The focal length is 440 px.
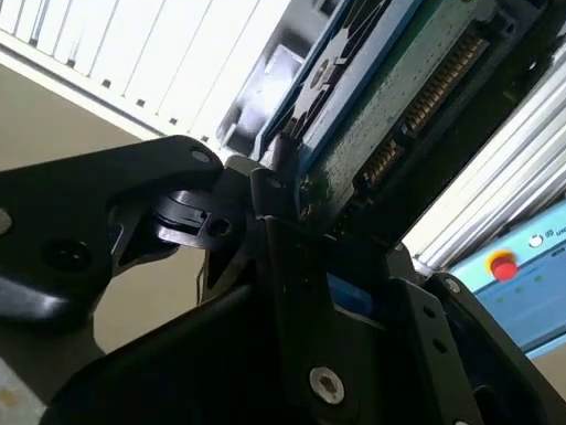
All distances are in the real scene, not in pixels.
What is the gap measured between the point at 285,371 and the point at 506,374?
57 millimetres

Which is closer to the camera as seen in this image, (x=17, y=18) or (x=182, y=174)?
(x=182, y=174)

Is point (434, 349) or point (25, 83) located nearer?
point (434, 349)

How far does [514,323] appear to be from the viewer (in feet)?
1.943

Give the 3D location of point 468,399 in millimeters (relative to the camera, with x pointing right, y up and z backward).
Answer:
(32, -32, -75)

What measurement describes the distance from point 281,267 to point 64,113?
1507 millimetres

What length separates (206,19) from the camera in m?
0.438

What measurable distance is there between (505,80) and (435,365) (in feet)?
0.198

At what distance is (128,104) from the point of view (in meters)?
0.491

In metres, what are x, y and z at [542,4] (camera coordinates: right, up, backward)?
(0.052, 0.041, -0.083)

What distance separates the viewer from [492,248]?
0.527 metres

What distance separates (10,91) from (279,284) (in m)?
1.573

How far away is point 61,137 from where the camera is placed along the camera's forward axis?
1427mm

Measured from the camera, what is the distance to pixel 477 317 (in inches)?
4.14

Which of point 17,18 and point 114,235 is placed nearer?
point 114,235

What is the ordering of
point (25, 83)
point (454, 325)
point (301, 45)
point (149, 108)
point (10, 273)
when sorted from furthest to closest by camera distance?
point (25, 83) > point (149, 108) > point (301, 45) > point (454, 325) > point (10, 273)

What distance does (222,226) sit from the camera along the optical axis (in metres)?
0.108

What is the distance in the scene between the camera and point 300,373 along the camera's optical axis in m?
0.064

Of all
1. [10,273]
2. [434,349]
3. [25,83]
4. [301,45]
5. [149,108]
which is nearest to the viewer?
[10,273]

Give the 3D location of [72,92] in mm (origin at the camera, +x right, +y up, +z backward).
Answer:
(-233, 133, -485)

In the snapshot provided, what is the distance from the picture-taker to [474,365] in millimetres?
99

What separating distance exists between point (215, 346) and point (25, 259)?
30 mm

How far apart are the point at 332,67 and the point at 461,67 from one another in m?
0.066
